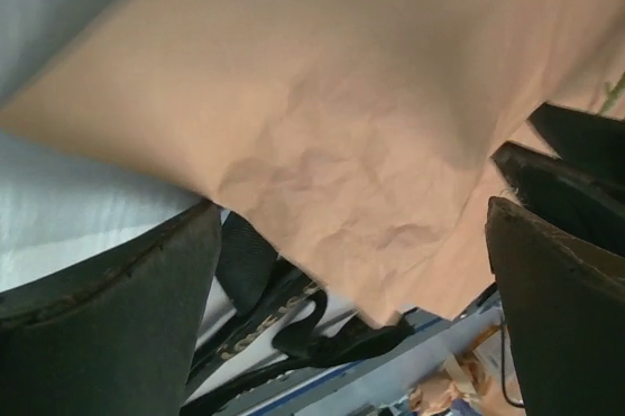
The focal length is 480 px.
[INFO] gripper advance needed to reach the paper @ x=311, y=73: 1.2 cm
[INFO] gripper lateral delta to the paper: left: 0.9 cm
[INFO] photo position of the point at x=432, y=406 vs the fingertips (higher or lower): lower
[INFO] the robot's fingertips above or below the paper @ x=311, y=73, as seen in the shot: below
